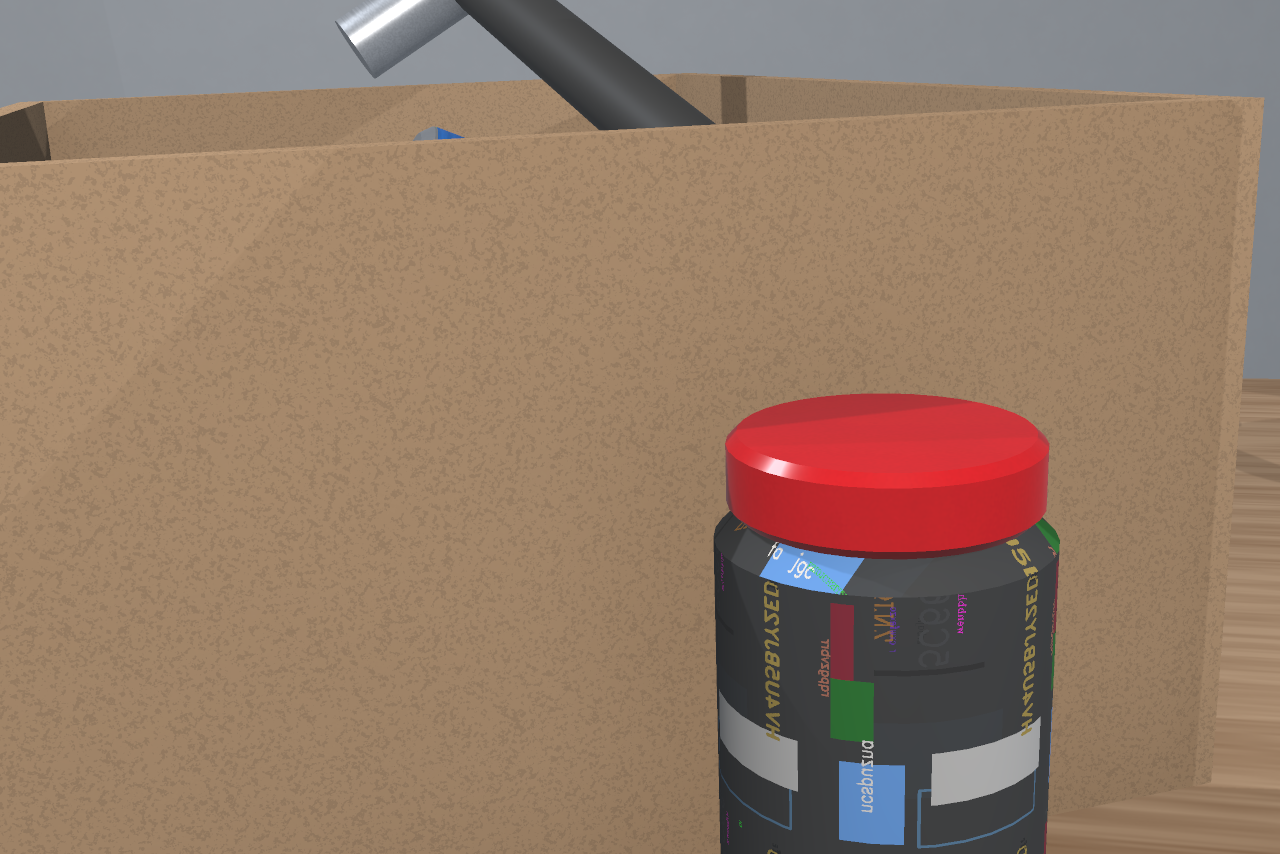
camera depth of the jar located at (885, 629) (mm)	237
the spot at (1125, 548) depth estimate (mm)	340
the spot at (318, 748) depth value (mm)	293
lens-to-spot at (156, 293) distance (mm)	262
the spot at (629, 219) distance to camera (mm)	285
